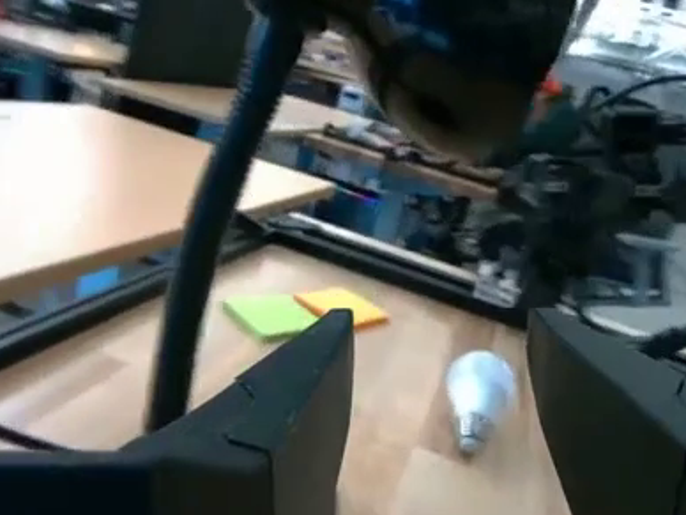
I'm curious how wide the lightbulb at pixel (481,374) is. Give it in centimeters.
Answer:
5.0 cm.
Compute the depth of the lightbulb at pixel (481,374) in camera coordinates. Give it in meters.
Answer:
0.463 m.
